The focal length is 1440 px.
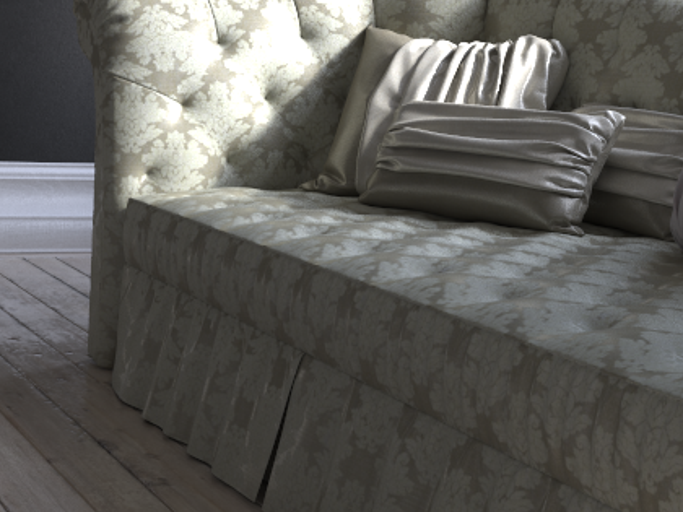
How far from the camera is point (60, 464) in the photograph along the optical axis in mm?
2623

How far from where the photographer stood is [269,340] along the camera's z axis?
2566mm

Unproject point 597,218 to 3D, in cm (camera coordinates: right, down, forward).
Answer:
(50, -8, 291)

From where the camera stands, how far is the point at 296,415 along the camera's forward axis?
241 cm

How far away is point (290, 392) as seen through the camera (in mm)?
2496

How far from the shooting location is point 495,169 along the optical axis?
280 centimetres

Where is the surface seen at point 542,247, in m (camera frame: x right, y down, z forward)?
(0.35, -0.02, 2.54)

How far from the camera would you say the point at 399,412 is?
7.04 ft

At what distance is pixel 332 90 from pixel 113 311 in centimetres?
76

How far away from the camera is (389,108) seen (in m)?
3.24

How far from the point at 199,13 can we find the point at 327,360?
51.8 inches

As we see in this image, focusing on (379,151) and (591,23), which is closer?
(379,151)

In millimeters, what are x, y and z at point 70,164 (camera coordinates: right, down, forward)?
(-987, -331, 5194)

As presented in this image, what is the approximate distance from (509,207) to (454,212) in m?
0.15

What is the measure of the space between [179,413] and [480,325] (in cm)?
102

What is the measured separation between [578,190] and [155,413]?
3.10 feet

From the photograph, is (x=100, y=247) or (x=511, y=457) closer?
(x=511, y=457)

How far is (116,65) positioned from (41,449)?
1019mm

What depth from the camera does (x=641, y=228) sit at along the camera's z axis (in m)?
2.77

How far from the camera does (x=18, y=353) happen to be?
11.5ft

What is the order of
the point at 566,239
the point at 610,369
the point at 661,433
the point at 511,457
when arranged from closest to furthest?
1. the point at 661,433
2. the point at 610,369
3. the point at 511,457
4. the point at 566,239

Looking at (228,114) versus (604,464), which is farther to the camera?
(228,114)

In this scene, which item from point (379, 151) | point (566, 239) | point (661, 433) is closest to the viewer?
point (661, 433)
